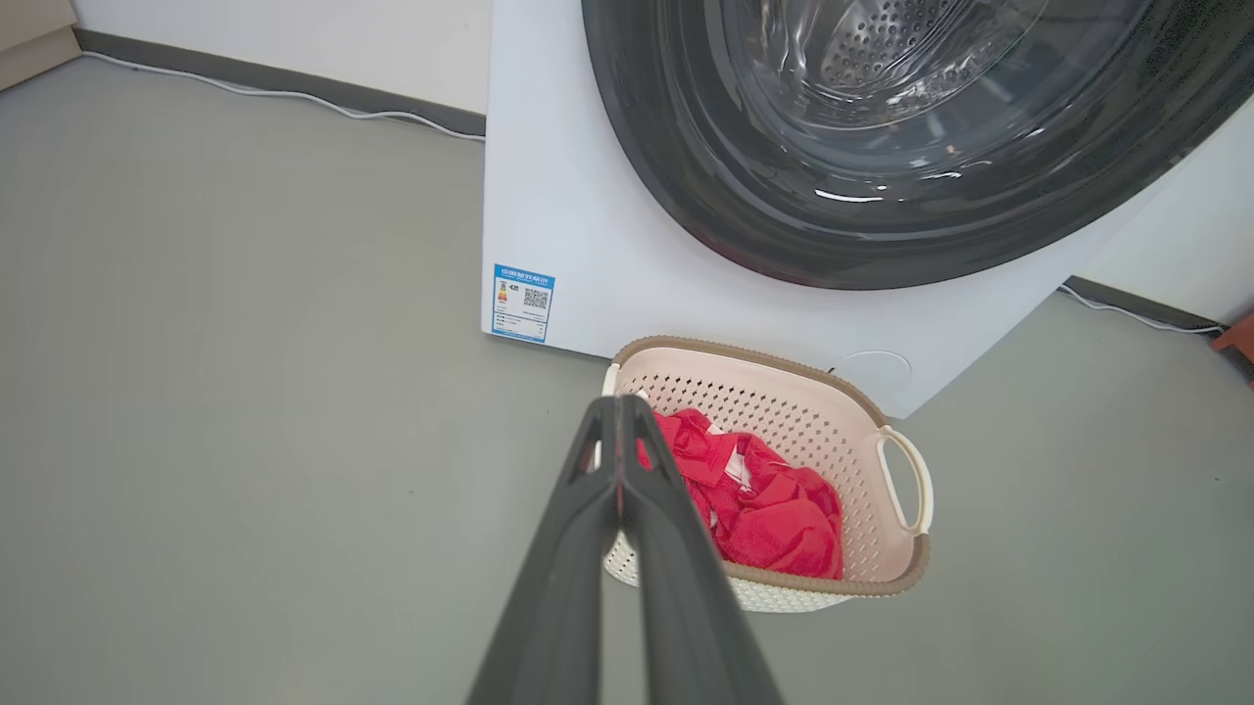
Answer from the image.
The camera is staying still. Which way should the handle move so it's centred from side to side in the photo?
left

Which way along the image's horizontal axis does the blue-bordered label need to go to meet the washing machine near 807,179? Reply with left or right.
right

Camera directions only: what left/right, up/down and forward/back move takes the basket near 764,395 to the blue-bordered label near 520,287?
left: 0.270 m, up: 0.119 m, back: 0.007 m

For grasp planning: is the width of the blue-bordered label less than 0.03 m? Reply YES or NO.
NO

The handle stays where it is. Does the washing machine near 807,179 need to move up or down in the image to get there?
down

